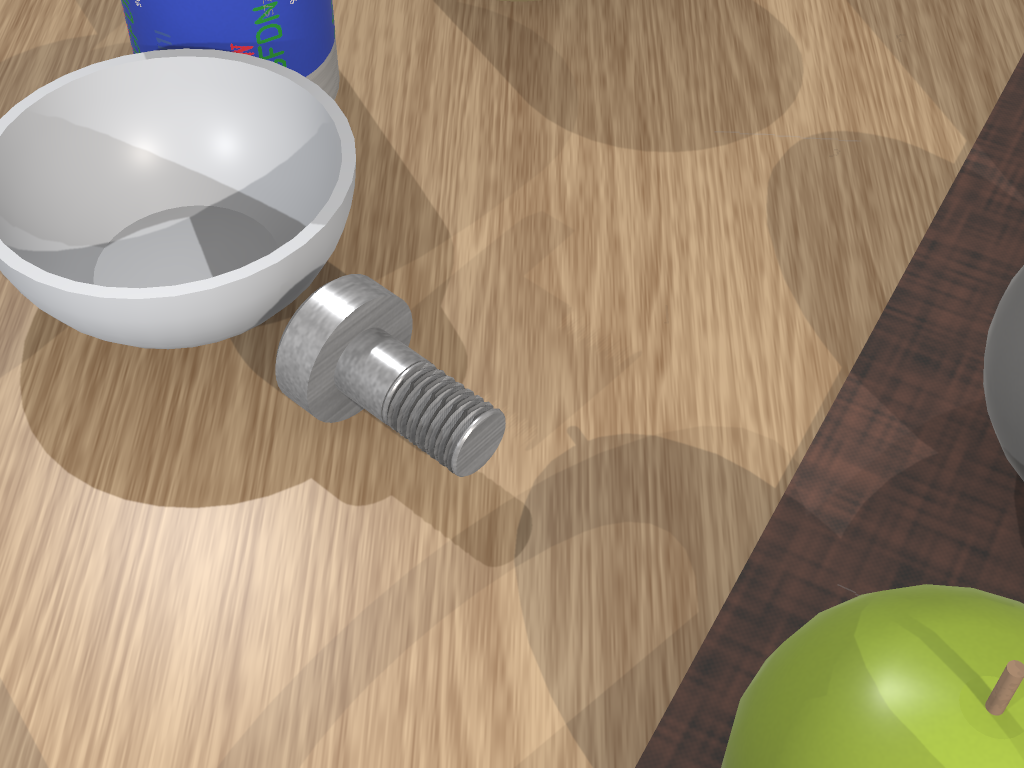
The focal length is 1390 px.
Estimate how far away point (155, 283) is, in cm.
31.6
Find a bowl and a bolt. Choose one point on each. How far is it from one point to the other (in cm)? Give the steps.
Bowl: pixel (172, 195), depth: about 33.3 cm
Bolt: pixel (381, 374), depth: about 27.5 cm
Gap across the image: about 7.1 cm
Depth gap = 33.3 - 27.5 = 5.8 cm
Straight-line distance = sqrt(gap across the image^2 + depth gap^2) = sqrt(7.1^2 + 5.8^2) = 9.2 cm
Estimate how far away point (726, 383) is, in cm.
30.4
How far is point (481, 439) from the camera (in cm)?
27.1
